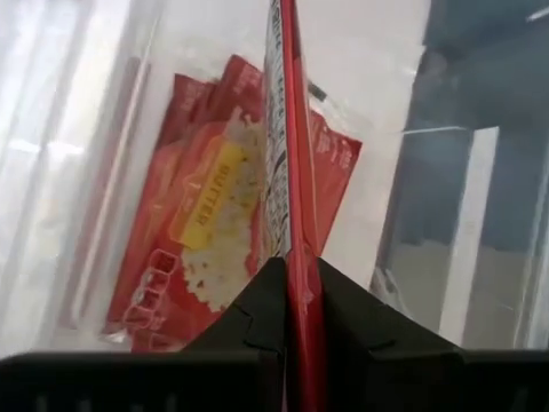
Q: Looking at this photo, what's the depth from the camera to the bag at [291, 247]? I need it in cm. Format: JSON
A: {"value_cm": 9.0}
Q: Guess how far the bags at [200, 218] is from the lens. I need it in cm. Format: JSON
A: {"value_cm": 20.6}
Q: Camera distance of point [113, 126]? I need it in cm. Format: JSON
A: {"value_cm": 23.3}
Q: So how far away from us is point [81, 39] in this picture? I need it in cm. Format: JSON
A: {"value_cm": 22.3}
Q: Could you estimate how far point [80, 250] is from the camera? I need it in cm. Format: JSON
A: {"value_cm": 22.8}
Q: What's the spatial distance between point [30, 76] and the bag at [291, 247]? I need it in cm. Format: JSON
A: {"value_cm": 21.0}
